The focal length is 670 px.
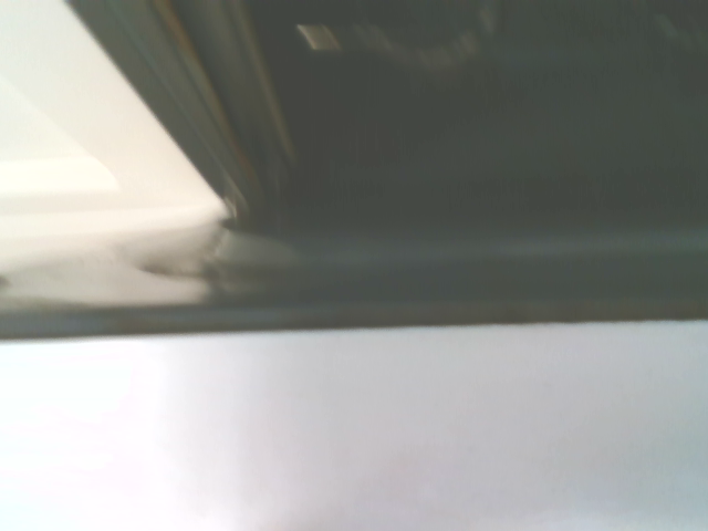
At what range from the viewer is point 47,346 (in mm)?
804

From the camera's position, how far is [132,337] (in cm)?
80.0

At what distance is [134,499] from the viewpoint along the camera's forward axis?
768mm

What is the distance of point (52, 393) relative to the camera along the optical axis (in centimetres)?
79.4

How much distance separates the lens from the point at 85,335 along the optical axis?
2.636 feet
